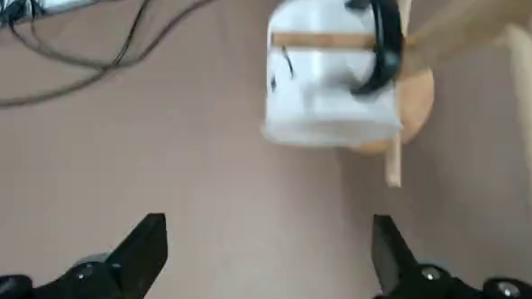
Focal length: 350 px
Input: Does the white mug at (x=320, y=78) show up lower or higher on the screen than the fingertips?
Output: higher
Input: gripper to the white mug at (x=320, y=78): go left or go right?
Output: right
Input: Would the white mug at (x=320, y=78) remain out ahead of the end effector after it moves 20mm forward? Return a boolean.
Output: true
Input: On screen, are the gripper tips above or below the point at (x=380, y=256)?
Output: above
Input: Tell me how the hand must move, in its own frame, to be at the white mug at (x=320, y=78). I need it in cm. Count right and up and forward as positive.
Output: [2.4, 6.1, 4.2]
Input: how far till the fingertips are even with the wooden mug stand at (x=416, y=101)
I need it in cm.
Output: 25.1
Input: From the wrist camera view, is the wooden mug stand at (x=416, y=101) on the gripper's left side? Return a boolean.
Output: false
